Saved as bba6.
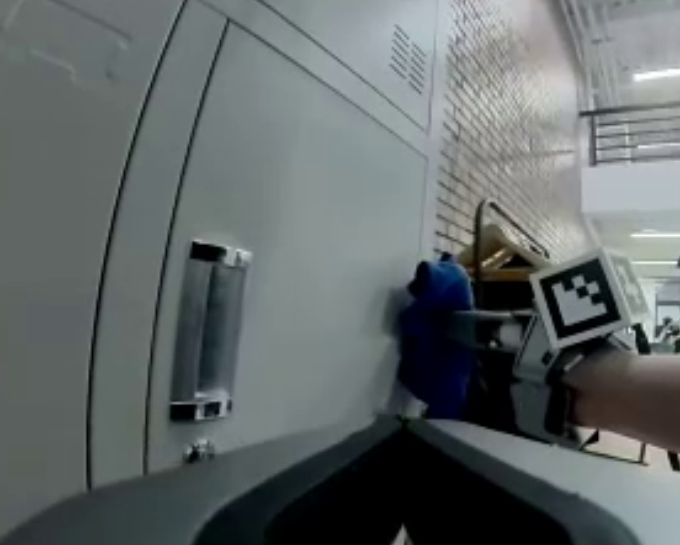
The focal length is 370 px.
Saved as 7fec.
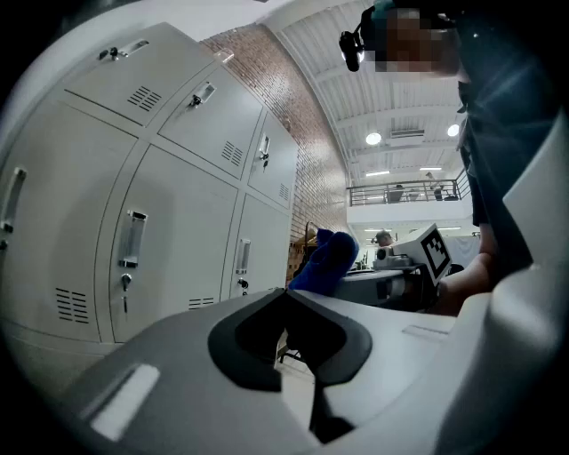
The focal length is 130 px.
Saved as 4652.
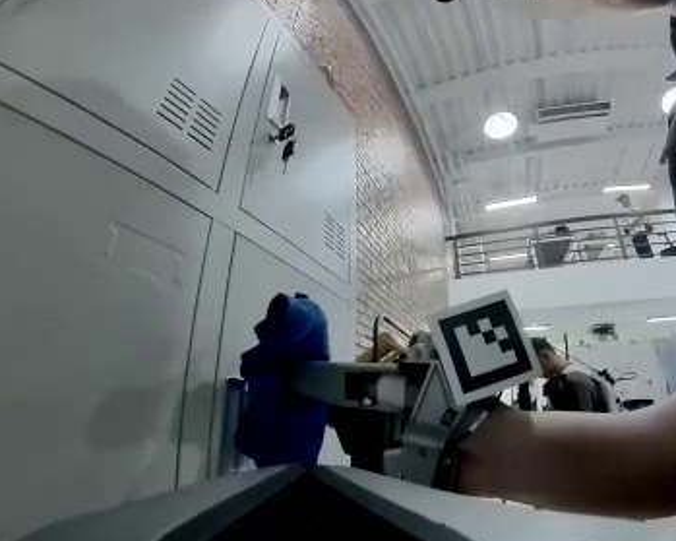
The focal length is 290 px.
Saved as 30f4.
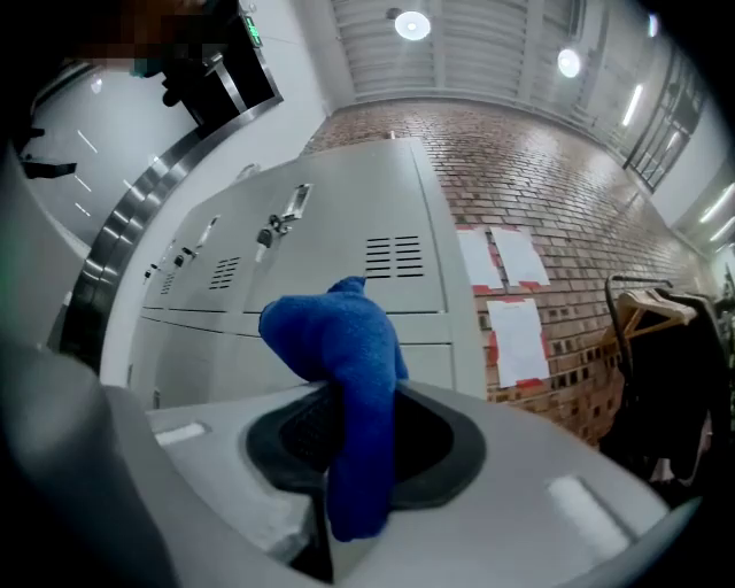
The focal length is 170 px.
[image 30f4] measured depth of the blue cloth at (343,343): 9 cm.
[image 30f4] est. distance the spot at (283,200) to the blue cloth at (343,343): 35 cm.
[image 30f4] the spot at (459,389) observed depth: 13 cm.
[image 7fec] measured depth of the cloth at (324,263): 12 cm.
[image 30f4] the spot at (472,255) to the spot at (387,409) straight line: 73 cm.
